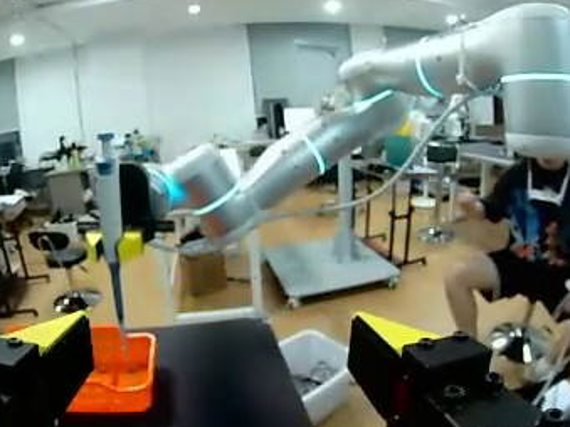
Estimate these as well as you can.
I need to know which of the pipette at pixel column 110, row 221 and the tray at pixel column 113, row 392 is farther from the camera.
the tray
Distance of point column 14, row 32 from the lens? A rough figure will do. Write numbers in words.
two hundred ninety centimetres
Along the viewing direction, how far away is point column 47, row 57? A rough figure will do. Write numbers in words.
four hundred five centimetres
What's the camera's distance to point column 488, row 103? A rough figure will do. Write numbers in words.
five hundred eighty-seven centimetres
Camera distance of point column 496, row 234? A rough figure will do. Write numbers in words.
three hundred six centimetres
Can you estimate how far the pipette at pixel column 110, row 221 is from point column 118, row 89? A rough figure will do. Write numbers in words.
four hundred ninety-four centimetres
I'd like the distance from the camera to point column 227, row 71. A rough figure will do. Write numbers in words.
four hundred ninety-four centimetres
